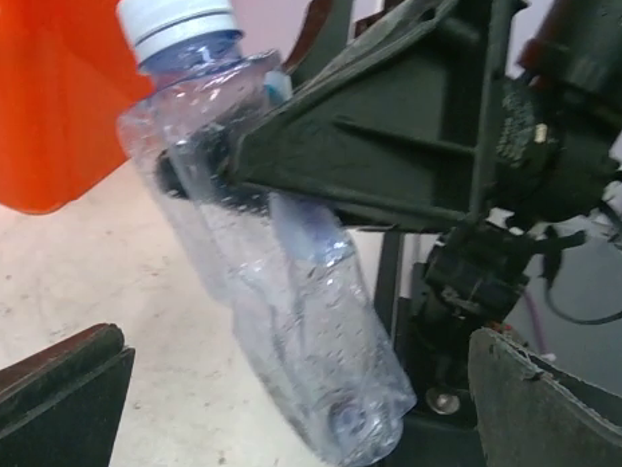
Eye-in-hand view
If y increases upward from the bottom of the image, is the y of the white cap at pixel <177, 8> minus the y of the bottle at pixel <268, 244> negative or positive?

positive

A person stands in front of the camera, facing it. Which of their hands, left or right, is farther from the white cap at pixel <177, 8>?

left

